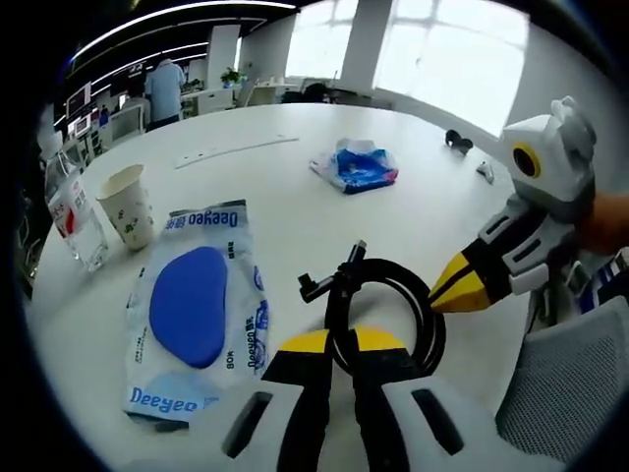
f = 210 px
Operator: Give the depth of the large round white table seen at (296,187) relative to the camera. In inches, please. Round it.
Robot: 11 inches
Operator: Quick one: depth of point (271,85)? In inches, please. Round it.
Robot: 94 inches
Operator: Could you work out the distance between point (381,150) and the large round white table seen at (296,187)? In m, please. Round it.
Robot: 0.18 metres
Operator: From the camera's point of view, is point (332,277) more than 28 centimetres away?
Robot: no
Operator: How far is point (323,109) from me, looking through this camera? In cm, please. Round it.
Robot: 83 centimetres
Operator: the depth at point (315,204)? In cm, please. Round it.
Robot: 27 centimetres
